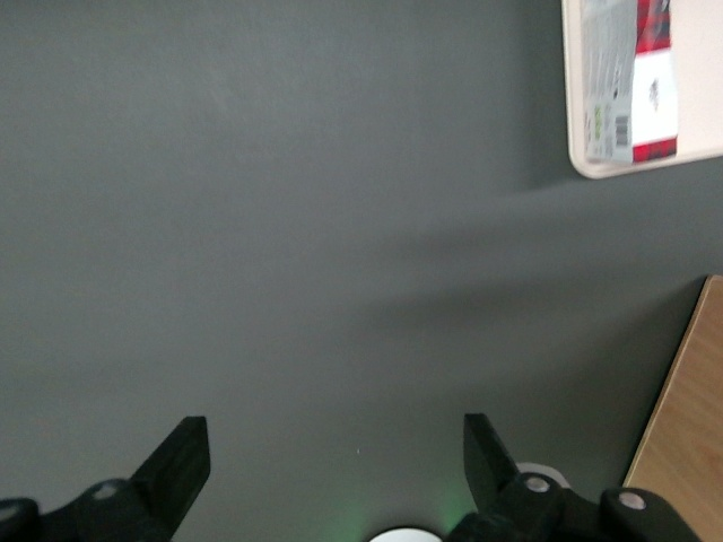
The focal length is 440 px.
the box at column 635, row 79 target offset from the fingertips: 26.2 cm right / 19.1 cm up / 26.9 cm forward
